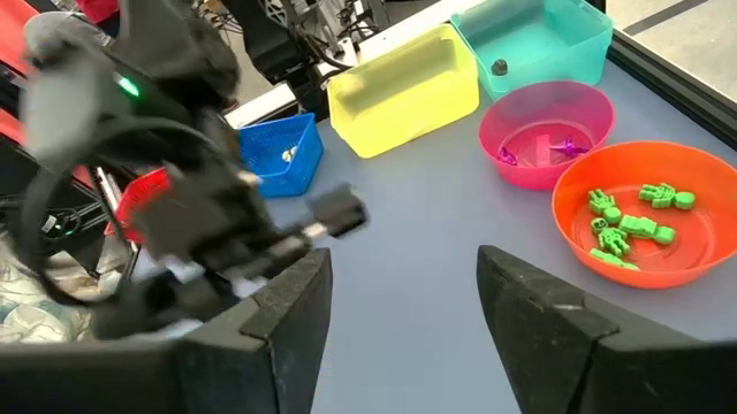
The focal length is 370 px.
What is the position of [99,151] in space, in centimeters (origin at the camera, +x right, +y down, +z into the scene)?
(-14.3, -2.8, 19.8)

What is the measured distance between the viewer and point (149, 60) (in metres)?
0.237

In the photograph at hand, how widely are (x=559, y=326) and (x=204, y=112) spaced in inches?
10.83

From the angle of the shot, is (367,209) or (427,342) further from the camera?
(367,209)

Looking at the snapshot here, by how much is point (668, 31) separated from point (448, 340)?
1.816 m

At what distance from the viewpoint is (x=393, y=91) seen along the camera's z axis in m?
0.558

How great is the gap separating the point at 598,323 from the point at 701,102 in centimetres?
38.4

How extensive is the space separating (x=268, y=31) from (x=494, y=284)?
504mm

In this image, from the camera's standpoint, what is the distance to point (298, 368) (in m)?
0.075

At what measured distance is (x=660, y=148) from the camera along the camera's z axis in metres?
0.287

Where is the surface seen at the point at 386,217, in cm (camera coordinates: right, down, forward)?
(2.2, 1.7, 42.1)

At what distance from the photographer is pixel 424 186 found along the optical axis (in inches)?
16.80

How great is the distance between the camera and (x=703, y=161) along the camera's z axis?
0.269 metres

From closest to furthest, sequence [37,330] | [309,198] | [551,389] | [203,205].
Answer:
1. [551,389]
2. [203,205]
3. [309,198]
4. [37,330]

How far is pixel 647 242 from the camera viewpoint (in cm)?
28.6

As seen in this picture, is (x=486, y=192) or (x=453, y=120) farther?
(x=453, y=120)

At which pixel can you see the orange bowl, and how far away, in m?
(645, 219), 0.283 m

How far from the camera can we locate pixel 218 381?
0.044 meters
